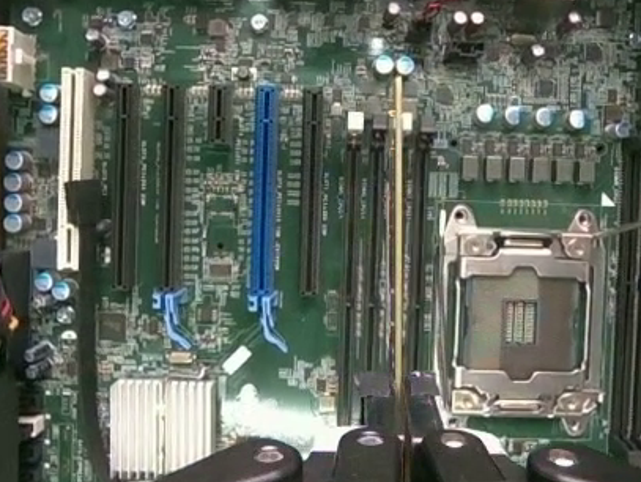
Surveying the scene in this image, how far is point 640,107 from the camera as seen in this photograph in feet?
0.886

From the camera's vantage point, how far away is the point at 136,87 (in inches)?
10.61

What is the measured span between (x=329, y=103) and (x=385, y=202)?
50 millimetres

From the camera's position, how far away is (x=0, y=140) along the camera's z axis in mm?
271

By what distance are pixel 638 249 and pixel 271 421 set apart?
183mm

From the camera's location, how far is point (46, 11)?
27.2 centimetres

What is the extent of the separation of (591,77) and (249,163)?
6.25 inches

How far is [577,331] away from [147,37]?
0.233m

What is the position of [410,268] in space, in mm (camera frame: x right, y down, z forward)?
(40, 12, 276)

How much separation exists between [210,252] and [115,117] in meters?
0.072

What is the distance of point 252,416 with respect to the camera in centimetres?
28.5

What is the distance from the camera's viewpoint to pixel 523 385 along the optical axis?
277mm

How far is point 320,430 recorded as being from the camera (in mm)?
285

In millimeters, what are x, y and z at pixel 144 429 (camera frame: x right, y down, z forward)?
(-77, 82, 279)

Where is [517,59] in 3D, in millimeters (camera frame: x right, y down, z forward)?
(88, -82, 270)

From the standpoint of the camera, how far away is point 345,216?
27.6 cm

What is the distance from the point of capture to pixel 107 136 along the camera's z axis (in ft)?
0.908

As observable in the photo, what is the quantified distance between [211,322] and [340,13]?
150mm
